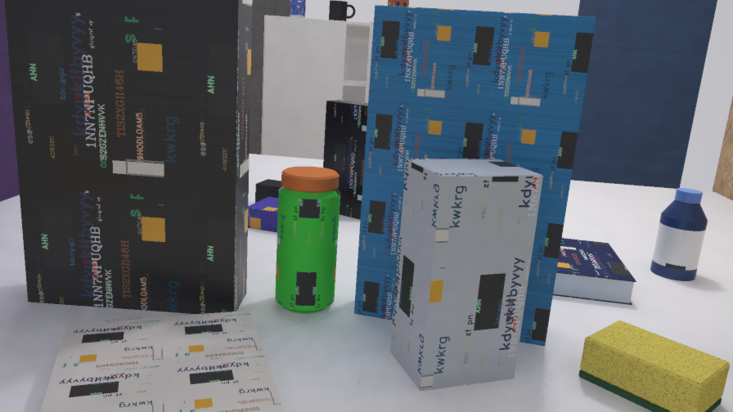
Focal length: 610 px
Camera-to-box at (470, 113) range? 53.8 centimeters
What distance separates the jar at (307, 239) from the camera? 57.9 centimeters
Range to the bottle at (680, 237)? 76.0 centimeters
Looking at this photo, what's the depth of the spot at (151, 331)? 51.5 centimeters
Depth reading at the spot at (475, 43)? 52.4 centimeters
